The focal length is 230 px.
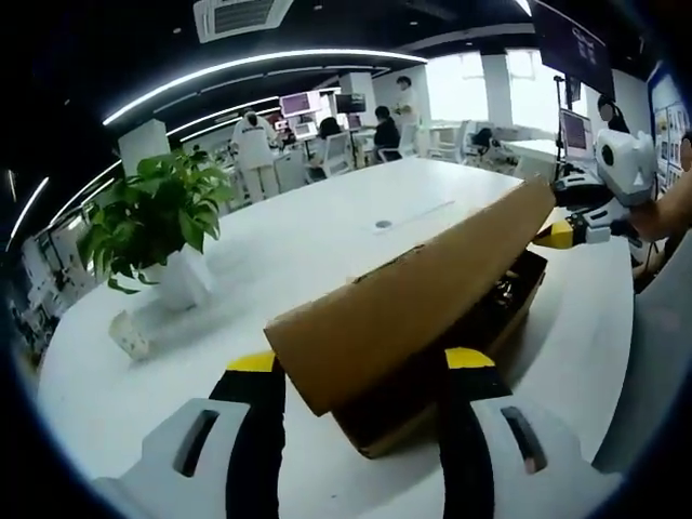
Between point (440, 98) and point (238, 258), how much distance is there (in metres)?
5.888

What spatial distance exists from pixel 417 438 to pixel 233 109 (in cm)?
717.8

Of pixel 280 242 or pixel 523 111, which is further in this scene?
pixel 523 111

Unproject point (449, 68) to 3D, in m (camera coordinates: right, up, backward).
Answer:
(2.248, 4.333, -3.836)

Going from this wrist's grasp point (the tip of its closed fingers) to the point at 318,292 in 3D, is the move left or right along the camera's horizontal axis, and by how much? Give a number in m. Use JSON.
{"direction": "left", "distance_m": 0.059}

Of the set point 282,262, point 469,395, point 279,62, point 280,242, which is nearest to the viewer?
point 469,395

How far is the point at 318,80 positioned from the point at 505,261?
24.732ft

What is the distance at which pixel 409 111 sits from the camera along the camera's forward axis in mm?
2964

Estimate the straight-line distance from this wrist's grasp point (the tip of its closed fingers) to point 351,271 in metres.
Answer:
0.289

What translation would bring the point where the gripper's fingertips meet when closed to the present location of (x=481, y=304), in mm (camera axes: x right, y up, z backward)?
(136, -7, -86)

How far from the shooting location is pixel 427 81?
175.99 inches

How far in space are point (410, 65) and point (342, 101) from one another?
347.6cm

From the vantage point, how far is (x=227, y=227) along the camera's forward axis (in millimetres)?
726

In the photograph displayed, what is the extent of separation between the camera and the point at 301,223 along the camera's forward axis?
0.639 m

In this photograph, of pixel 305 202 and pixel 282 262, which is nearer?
pixel 282 262

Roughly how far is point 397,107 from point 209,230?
3.572 metres

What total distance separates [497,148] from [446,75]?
2395 mm

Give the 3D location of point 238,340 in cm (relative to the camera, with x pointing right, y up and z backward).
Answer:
(-18.2, -14.0, -30.3)

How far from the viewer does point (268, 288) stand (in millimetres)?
406

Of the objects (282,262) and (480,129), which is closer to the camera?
(282,262)

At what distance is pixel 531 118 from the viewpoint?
2.951 metres

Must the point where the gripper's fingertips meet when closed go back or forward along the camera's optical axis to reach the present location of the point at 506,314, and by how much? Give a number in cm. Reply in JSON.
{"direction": "forward", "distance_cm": 6.7}

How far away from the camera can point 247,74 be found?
3.557m

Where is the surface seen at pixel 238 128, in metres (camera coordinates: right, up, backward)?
(-1.329, 1.385, -2.090)

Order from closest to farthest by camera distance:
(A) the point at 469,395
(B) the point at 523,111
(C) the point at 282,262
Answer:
1. (A) the point at 469,395
2. (C) the point at 282,262
3. (B) the point at 523,111

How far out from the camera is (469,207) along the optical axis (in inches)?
22.52

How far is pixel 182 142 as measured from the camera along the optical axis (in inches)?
177.22
